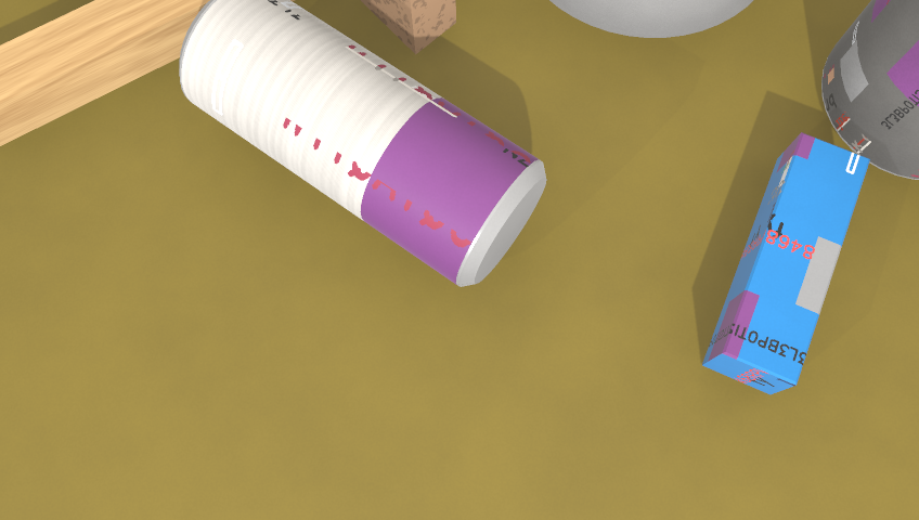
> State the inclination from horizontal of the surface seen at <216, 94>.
60°
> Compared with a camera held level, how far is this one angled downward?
73°
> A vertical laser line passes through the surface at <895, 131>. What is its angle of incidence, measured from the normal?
90°
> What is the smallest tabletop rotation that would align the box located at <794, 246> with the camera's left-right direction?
66°
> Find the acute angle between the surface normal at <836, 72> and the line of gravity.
90°
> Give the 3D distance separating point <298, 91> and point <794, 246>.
18.2 centimeters
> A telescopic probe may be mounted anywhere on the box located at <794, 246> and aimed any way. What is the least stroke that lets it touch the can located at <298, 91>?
7.8 centimeters
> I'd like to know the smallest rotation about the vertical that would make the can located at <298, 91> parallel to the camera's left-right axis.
36°
